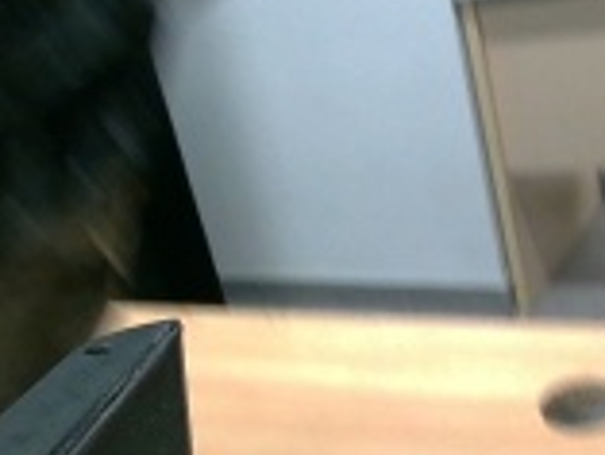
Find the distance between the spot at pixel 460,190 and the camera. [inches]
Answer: 67.7
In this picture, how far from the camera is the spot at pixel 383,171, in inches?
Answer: 70.9
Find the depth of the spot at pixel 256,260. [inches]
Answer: 83.6
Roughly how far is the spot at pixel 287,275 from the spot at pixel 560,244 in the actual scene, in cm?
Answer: 67.0
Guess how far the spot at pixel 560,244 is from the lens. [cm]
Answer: 193.4
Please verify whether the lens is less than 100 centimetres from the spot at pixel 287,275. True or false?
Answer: False.
